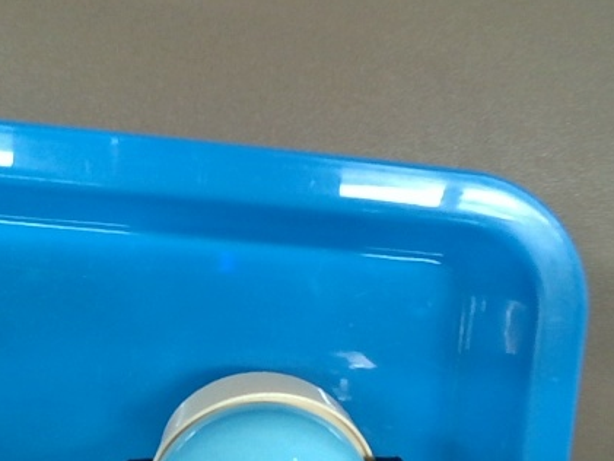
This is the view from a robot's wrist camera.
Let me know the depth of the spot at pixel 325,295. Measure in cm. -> 17.3 cm
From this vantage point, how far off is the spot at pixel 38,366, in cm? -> 16.4 cm
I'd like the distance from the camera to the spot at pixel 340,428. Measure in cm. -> 14.2 cm
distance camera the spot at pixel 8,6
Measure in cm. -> 16.6 cm
